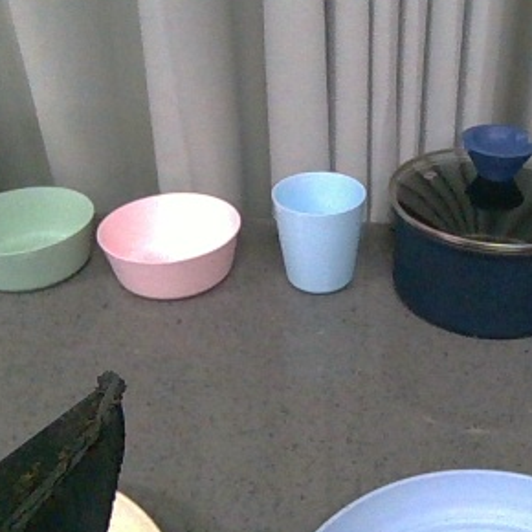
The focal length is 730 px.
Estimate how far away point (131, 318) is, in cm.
56.6
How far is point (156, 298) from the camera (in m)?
0.586
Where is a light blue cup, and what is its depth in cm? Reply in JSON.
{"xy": [312, 255], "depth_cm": 57.6}
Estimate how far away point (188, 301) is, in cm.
58.7
